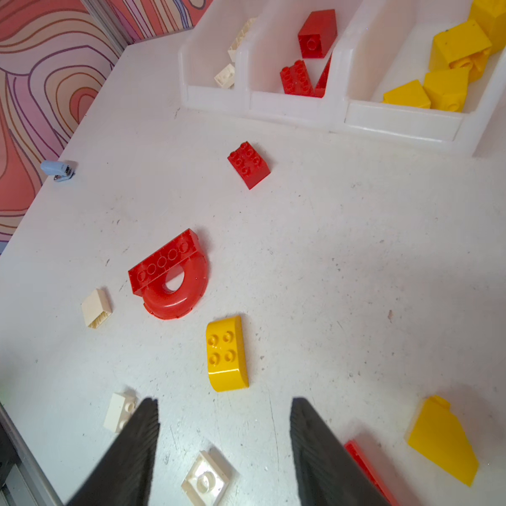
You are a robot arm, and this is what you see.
end effector advance needed to reach the yellow sloped plastic brick seen at (439, 440) - 43 mm
gripper-frame vertical shift to the yellow sloped plastic brick seen at (439, 440) - down 81 mm
the yellow sloped plastic brick seen at (439, 440) offset from gripper (L/R) - right 130 mm
